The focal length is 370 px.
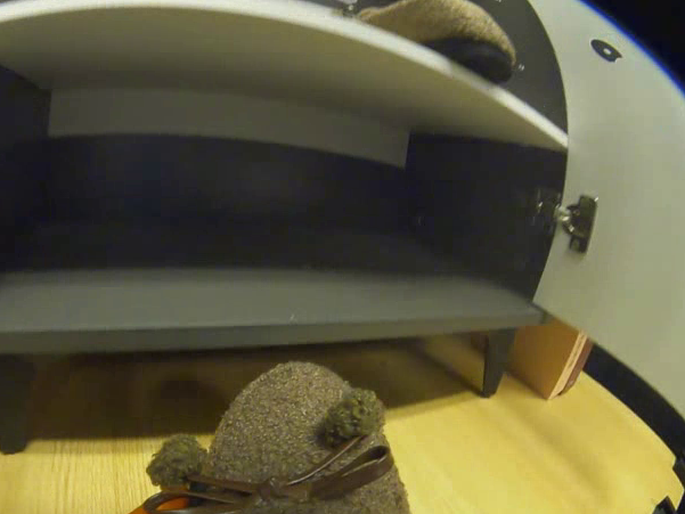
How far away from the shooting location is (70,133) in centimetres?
30.7

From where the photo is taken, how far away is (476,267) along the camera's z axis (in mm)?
441

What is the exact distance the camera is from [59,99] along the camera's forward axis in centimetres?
28.2

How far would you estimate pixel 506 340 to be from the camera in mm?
362

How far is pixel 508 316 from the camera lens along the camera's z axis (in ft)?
1.065

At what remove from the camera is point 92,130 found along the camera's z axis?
320mm

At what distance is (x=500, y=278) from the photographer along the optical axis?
0.410 metres

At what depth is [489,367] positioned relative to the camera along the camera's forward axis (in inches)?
14.27

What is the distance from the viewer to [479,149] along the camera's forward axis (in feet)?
1.389
